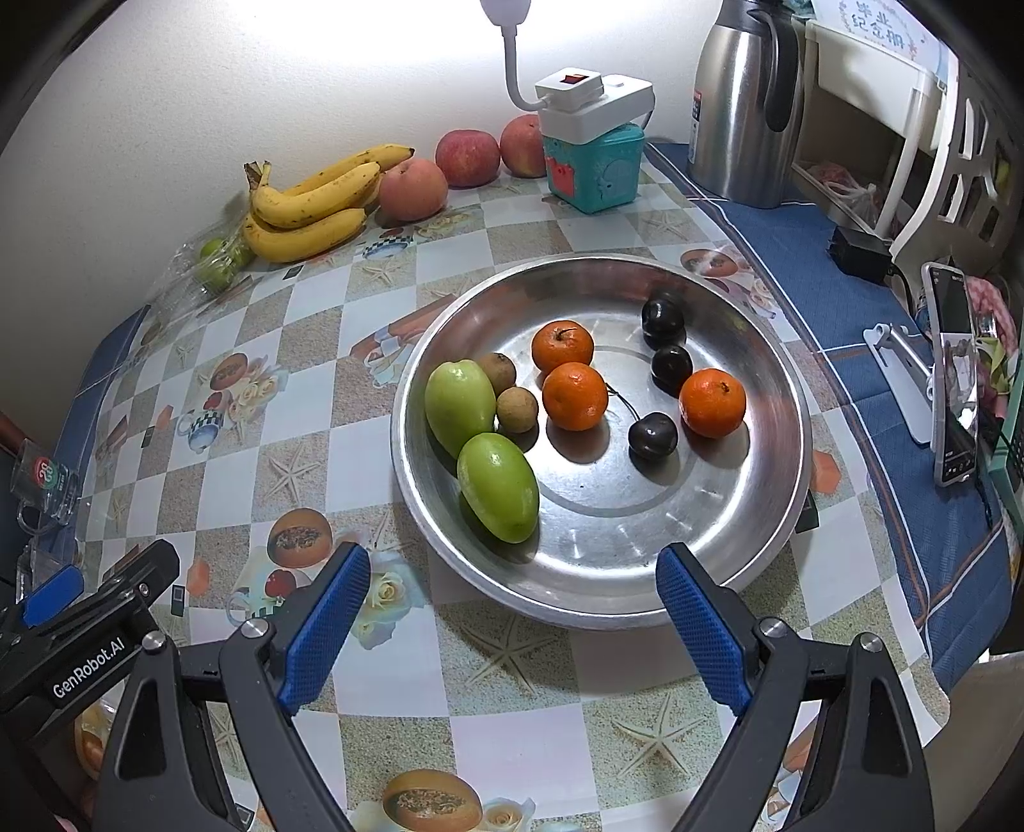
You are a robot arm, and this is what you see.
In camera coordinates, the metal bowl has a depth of 193 millimetres.
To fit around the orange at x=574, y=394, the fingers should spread 35 millimetres.
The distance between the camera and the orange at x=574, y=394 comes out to 201 millimetres.
